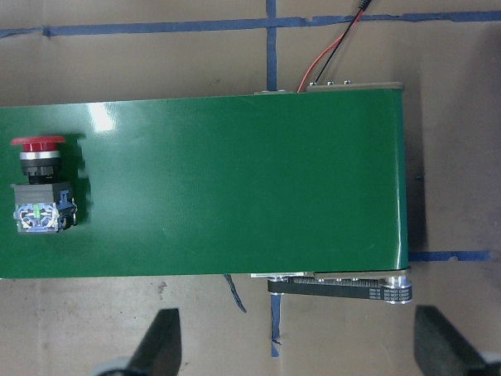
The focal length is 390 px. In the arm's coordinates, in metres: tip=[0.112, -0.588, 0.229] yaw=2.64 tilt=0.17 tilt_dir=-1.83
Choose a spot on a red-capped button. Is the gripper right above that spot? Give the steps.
Red-capped button: pixel (43, 143)
Going straight down, the gripper lands at: (290, 256)
Error right in the picture ~ -0.204 m
Error up in the picture ~ 0.099 m
Picture right, in the arm's axes = (cos(yaw), sin(yaw)) = (cos(2.64), sin(2.64)) = (-0.877, 0.481)
Picture up, in the arm's axes = (-sin(yaw), cos(yaw)) = (-0.481, -0.877)
Move = error right * picture right + error up * picture up = -0.204 * (-0.877, 0.481) + 0.099 * (-0.481, -0.877) = (0.131, -0.185) m
Target = tip + move = (0.112, -0.588) + (0.131, -0.185) = (0.243, -0.773) m
Distance to move = sqrt(0.131**2 + (-0.185)**2) = 0.227 m
Lined up (within 0.02 m)? 0.227 >= 0.02, so no
